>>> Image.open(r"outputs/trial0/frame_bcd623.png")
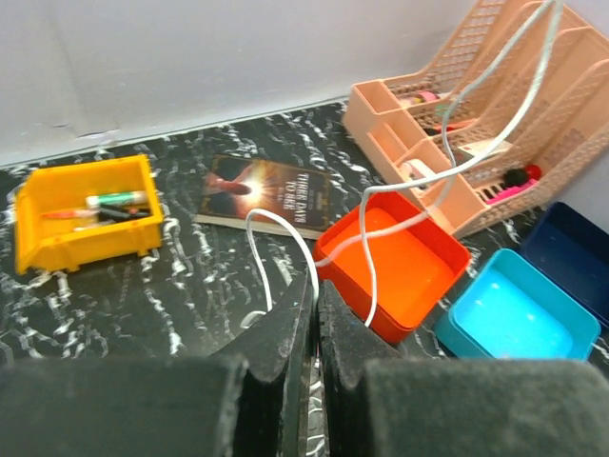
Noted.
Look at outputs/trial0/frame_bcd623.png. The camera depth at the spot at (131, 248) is 574 mm.
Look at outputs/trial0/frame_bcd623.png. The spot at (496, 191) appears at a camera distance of 804 mm.
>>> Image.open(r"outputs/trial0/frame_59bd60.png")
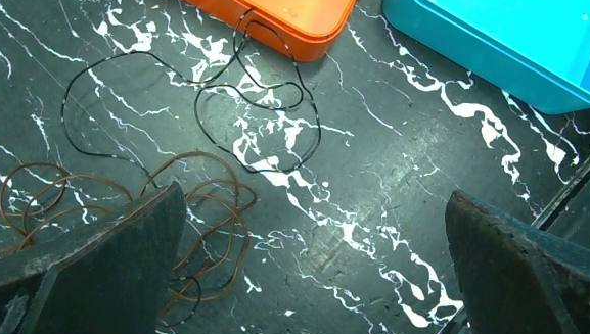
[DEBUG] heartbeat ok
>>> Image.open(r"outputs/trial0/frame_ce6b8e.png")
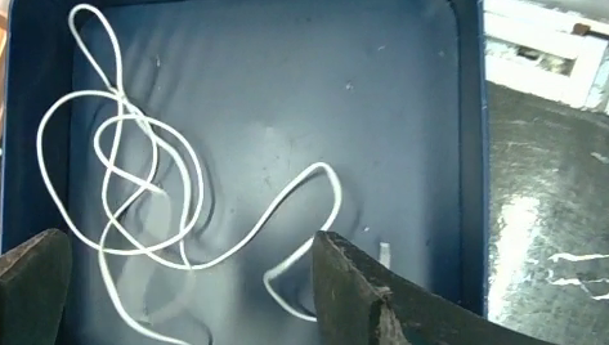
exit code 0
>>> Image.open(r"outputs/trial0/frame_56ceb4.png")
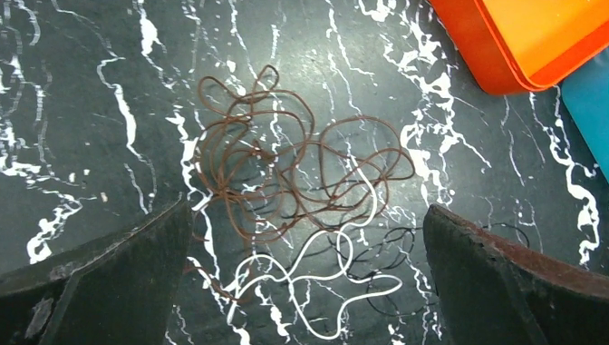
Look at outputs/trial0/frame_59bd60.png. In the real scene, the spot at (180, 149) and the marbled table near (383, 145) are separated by 153 mm, point to point.
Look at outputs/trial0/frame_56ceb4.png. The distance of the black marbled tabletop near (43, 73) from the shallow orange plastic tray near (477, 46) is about 345 mm.
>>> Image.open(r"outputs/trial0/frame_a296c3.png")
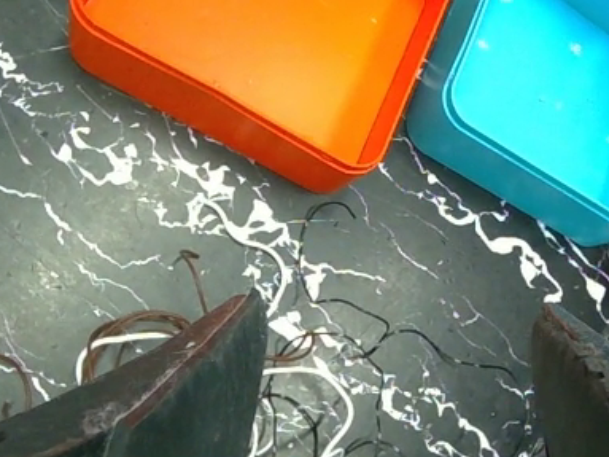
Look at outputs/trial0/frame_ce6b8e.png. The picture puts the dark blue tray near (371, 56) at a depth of 256 mm.
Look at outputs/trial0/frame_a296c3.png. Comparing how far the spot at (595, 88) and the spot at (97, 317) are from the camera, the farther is the spot at (595, 88).
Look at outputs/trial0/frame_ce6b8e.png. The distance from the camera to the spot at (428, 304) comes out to 96 mm.
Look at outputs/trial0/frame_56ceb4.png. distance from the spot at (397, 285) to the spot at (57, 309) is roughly 323 mm
